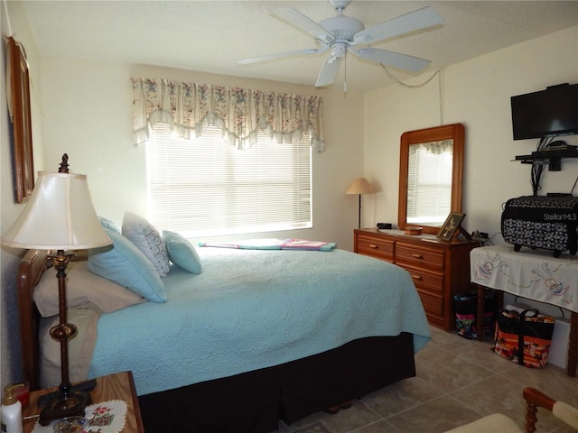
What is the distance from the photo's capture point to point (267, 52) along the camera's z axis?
3.17 m

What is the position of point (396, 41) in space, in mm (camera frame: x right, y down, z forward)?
(876, -1430, 2955)

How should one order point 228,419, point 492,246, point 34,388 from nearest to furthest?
point 34,388 < point 228,419 < point 492,246

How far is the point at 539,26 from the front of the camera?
2734mm

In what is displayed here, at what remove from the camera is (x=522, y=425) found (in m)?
2.04

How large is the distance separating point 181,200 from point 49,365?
2406 mm

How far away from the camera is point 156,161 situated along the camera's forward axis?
143 inches

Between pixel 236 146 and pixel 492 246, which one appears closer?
pixel 492 246

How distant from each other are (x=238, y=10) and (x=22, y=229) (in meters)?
1.98

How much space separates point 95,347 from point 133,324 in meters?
0.17

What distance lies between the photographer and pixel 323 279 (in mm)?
2170

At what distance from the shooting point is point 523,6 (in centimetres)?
240

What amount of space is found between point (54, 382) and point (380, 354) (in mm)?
1762

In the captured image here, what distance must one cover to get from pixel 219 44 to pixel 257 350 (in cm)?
243

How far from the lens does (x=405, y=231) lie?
3971mm

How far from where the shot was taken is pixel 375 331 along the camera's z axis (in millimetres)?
2215

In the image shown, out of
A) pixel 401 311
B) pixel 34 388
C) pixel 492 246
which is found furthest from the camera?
pixel 492 246

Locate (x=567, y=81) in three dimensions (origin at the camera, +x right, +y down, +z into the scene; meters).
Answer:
(2.16, -1.05, 2.79)

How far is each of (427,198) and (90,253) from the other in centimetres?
332

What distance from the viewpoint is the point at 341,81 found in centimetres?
410

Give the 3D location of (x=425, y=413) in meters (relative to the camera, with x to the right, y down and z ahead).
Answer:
(0.81, 1.17, 2.15)

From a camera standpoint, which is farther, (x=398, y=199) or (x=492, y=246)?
(x=398, y=199)

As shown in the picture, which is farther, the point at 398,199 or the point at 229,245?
the point at 398,199
